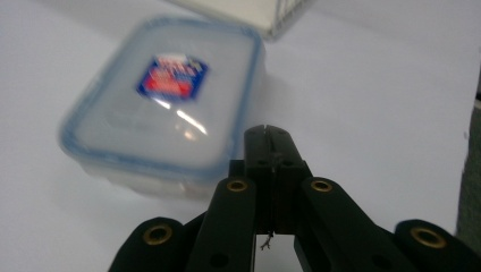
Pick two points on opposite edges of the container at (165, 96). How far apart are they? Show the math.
True size ≈ 9.2 cm
Edges: (100, 75), (243, 127)
Apparent size = sqrt((243 - 100)^2 + (127 - 75)^2) = 152 px
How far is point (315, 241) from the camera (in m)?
0.064
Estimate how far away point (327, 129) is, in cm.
19.0
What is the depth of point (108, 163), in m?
0.117
